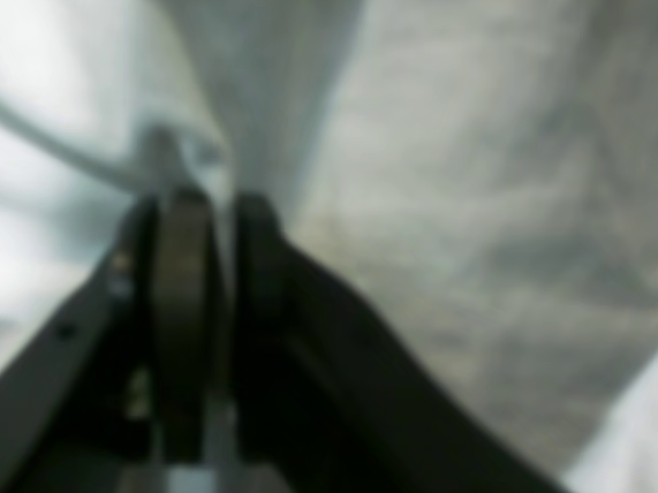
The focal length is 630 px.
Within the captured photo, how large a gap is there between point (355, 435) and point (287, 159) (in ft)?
0.210

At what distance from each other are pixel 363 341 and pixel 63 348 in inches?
1.52

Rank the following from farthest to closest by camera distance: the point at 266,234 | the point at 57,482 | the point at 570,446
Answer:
the point at 570,446, the point at 266,234, the point at 57,482

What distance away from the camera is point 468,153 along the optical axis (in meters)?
0.124

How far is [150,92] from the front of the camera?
108 millimetres

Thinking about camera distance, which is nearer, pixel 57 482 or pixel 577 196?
pixel 57 482

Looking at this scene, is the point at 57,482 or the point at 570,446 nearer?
the point at 57,482

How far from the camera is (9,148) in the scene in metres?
0.109

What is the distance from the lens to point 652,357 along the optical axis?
0.139 meters

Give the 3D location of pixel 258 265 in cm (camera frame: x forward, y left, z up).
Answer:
(9.1, 1.0, -0.3)

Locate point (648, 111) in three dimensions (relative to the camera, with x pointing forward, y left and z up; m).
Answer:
(0.135, -0.060, 0.026)

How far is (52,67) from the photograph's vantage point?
0.107 m

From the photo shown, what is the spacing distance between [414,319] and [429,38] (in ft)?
0.170

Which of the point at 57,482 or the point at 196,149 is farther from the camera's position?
the point at 196,149

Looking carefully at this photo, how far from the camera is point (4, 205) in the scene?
11.2 centimetres

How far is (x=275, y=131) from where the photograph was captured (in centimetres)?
11.8

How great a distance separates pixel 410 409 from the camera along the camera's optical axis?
0.071 metres

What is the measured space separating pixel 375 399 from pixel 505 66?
7.5 cm

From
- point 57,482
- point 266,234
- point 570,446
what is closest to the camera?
point 57,482

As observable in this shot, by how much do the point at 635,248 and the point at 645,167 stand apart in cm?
1.6

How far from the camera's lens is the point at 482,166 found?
126mm

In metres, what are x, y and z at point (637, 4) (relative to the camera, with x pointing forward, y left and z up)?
(0.129, -0.055, 0.044)

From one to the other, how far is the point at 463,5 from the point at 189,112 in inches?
2.07
